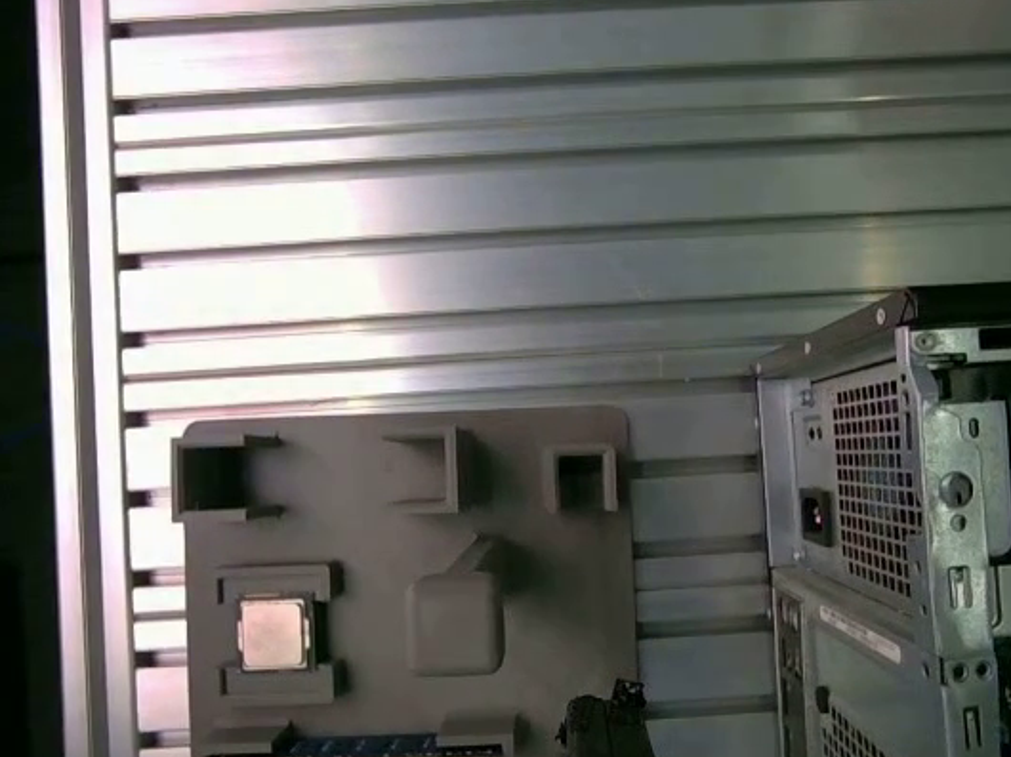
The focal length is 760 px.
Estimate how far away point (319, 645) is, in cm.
36.2
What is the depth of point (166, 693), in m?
0.375
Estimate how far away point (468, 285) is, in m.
0.382
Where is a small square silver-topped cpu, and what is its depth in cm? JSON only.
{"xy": [275, 624], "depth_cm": 35.6}
